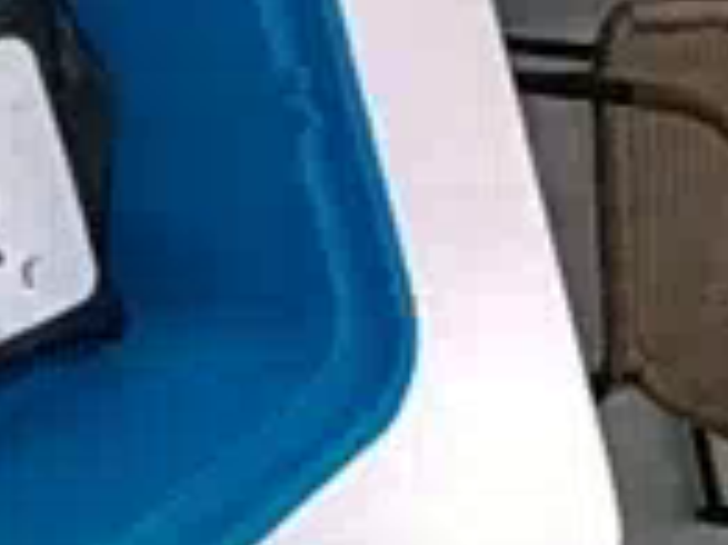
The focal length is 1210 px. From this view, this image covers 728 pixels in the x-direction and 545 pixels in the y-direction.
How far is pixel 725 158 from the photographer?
1.40 meters

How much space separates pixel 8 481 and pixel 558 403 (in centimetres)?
26.8

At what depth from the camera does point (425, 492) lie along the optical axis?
39.9 centimetres

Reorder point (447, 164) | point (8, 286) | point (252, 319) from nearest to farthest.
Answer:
point (8, 286) < point (252, 319) < point (447, 164)

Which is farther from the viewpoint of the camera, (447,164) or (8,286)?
(447,164)

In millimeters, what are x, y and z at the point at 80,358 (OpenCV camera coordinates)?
(-65, 19, 270)

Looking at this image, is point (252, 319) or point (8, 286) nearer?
point (8, 286)

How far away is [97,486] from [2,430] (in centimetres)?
3.3

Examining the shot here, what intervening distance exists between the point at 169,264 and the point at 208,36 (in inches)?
2.23

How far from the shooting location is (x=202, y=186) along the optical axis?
0.869ft

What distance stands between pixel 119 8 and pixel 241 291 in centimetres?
6.9

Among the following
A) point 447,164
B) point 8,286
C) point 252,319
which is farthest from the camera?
point 447,164

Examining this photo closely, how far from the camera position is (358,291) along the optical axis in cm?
26.0

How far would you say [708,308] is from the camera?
1378 millimetres

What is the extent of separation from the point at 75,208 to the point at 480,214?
209 millimetres

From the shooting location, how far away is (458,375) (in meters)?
0.41

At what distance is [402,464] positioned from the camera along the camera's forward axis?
1.277 ft

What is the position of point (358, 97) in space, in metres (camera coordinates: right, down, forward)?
(-0.002, -0.037, 0.255)

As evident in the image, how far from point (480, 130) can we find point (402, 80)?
0.04m

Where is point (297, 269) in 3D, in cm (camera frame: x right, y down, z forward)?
(-1.5, -0.1, 26.1)

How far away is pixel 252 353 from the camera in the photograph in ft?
0.87

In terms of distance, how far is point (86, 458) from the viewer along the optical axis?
0.23 metres
